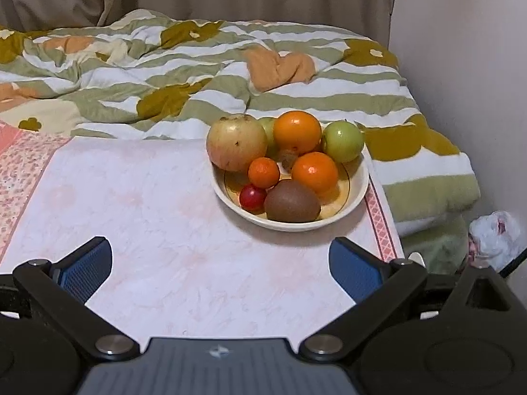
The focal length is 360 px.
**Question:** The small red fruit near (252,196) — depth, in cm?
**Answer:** Roughly 40.3 cm from the viewpoint.

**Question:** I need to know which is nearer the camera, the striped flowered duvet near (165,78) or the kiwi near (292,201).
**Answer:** It's the kiwi.

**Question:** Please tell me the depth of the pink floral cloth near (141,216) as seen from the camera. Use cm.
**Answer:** It's 42.3 cm away.

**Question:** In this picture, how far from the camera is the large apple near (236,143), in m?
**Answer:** About 0.398 m.

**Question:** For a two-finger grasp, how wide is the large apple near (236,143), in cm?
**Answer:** I'd estimate 7.2 cm.

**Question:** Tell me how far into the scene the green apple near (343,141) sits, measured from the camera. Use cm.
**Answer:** Roughly 41.5 cm.

